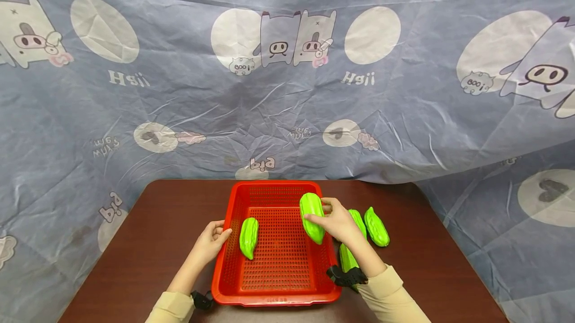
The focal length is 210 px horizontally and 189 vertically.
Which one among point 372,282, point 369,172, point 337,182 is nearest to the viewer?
point 372,282

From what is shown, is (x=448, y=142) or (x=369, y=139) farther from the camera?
(x=369, y=139)

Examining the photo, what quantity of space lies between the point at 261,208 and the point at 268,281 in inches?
9.26

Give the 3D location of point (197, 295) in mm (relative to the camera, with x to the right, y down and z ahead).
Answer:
(-167, 295, 420)

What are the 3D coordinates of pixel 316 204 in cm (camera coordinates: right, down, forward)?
(7.9, 10.8, 48.2)

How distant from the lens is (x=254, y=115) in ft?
2.185

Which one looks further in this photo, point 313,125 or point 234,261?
point 313,125

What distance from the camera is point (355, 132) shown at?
0.739m

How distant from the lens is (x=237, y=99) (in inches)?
23.69

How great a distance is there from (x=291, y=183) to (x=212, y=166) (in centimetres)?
34.2

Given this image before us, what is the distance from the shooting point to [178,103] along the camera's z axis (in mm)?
605

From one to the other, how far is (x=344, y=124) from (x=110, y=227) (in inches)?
31.39

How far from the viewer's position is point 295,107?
2.159ft

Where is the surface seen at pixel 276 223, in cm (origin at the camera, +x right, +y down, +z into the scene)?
(-1.5, 21.3, 65.2)

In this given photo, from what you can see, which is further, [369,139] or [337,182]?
[337,182]

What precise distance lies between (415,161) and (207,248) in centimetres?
56.7

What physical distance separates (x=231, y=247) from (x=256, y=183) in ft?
0.733

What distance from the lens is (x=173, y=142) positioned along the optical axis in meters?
0.723

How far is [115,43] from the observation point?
0.485 metres

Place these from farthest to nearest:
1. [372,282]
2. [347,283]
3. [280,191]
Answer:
[280,191] → [347,283] → [372,282]

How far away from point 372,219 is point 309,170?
1.127 feet

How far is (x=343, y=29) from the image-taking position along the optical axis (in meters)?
0.522

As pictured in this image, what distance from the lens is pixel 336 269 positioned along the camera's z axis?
39.2cm
